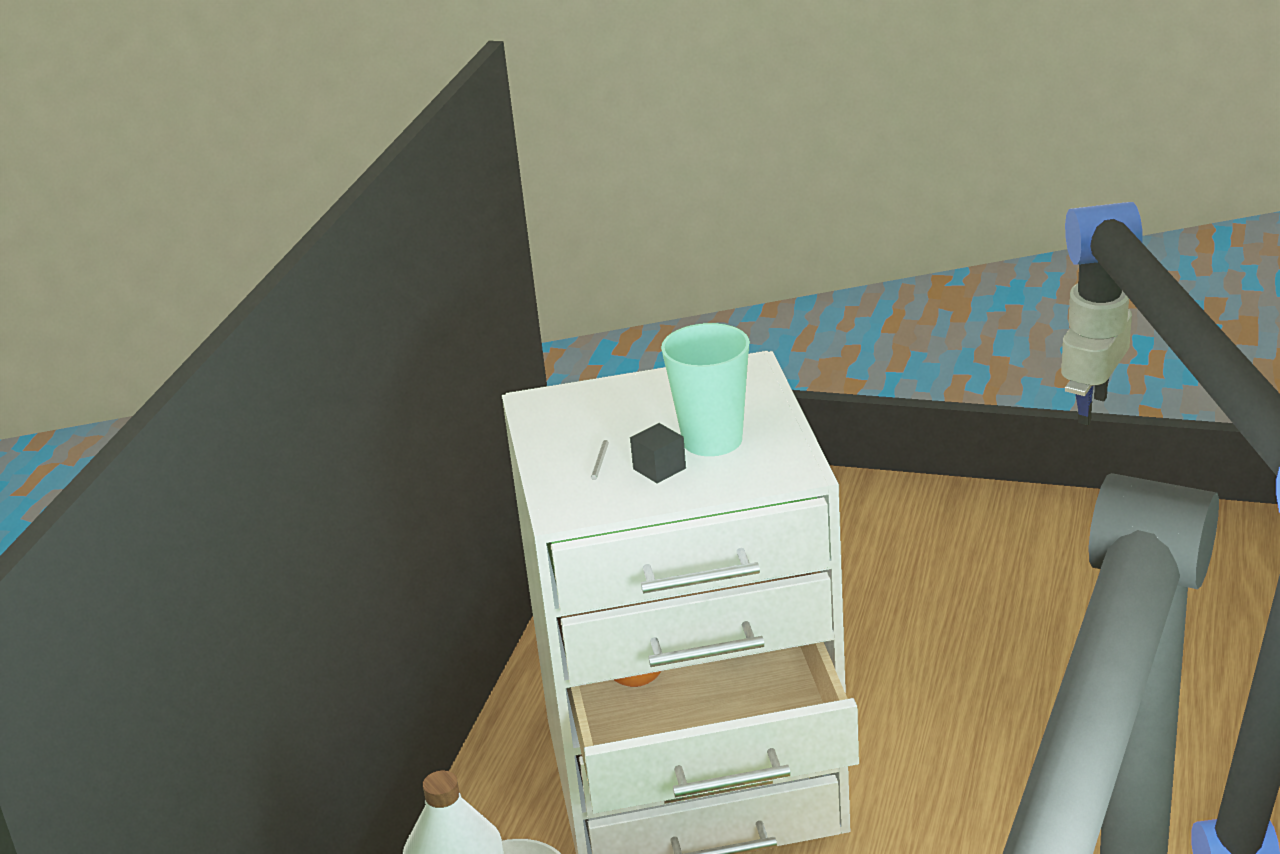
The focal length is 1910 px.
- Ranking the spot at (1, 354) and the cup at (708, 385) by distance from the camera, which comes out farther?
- the spot at (1, 354)
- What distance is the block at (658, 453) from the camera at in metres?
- ~1.78 m
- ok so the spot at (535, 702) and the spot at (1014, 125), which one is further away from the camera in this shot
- the spot at (1014, 125)
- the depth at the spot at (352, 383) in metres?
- ~2.06 m
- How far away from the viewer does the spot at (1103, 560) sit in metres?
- ~1.34 m
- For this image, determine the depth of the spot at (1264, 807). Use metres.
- ~1.68 m
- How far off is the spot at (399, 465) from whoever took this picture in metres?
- ~2.20 m
